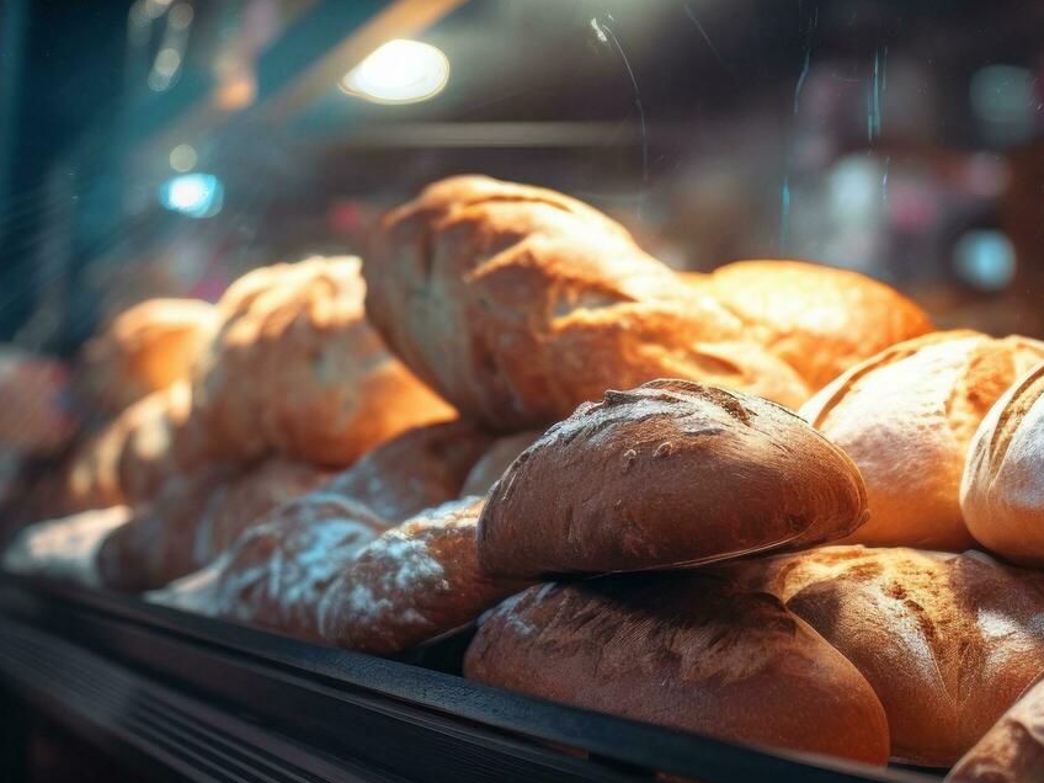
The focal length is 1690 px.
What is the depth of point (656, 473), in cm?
67.1
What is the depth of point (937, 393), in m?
0.834
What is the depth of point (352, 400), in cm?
117.7
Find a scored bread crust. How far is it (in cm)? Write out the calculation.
Location: (544, 308)
Edges: (371, 261), (802, 381)
Span in the image = sqrt((802 - 371)^2 + (381 - 261)^2) = 447 px
Actual span: about 25.6 cm
Distance from the camera = focal length * actual span / span in the image = 1690 * 25.6 / 447 = 96.8 cm
